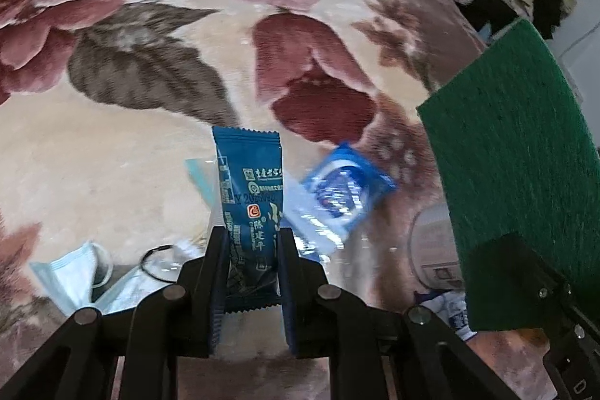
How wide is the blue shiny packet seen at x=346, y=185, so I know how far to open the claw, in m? 0.068 m.
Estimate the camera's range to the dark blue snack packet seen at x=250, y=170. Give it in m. 0.118 m.
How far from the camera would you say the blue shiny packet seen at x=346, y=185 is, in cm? 27.4 cm.
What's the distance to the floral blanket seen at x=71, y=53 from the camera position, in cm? 37.4 cm.
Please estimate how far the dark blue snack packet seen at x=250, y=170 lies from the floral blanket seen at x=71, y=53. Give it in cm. 42.1 cm.
